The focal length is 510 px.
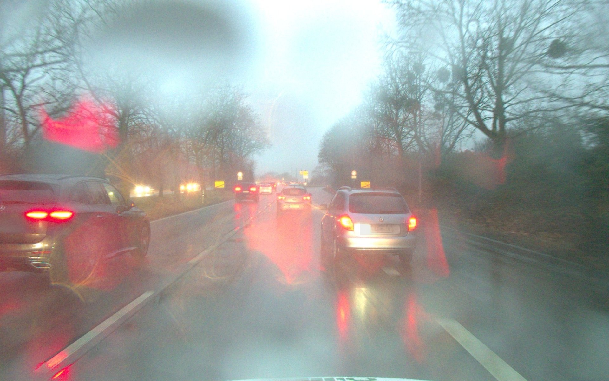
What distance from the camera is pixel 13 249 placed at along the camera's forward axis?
20.7 ft

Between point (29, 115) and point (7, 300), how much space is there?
65.9ft

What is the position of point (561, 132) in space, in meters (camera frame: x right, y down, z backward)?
(8.91, -1.83, -18.08)

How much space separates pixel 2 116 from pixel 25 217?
508 inches

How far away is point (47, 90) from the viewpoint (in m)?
21.2

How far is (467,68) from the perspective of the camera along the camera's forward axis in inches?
803

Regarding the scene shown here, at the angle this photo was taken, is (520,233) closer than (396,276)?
No

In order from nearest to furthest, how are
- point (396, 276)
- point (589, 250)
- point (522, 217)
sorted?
point (396, 276)
point (589, 250)
point (522, 217)

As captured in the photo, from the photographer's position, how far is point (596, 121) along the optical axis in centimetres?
1725

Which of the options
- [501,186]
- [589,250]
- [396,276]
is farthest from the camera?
[501,186]

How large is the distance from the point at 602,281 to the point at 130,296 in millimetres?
7970

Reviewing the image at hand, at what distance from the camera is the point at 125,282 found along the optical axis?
798cm

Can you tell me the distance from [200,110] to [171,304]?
27.6m

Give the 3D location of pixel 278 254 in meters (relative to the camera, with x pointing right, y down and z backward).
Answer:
(-1.49, 3.08, -24.57)

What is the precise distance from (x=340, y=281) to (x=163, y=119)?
34909 mm

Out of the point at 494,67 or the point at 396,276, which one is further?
the point at 494,67

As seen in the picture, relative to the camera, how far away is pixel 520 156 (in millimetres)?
21417

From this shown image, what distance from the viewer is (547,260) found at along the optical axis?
1106cm

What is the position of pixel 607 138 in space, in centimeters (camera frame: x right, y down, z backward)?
(937, -147, -1609)

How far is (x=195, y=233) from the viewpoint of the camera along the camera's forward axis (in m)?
49.6

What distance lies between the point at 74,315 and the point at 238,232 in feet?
146

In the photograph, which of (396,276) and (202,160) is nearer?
(396,276)

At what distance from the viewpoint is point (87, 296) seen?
6.85 m
